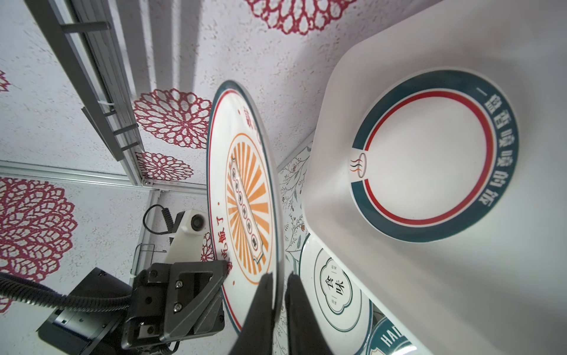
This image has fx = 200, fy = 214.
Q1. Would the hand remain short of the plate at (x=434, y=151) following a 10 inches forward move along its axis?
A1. No

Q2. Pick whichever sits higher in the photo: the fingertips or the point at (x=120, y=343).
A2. The fingertips are higher in the photo.

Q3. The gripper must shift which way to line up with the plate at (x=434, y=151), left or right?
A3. The plate at (x=434, y=151)? right.

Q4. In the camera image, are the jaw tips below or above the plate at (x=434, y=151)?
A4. In the camera image, the jaw tips are below the plate at (x=434, y=151).

